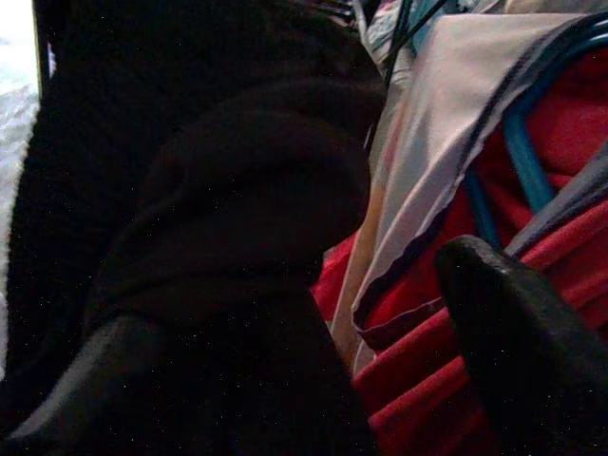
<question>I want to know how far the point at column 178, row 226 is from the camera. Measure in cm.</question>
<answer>7.1</answer>
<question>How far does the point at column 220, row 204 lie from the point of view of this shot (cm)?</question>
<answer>7.3</answer>
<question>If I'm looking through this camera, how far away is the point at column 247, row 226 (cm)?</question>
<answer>7.2</answer>
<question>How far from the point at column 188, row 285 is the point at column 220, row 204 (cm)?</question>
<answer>1.6</answer>
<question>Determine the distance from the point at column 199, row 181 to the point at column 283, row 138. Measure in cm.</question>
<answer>1.8</answer>
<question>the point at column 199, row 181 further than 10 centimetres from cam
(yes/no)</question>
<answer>No</answer>
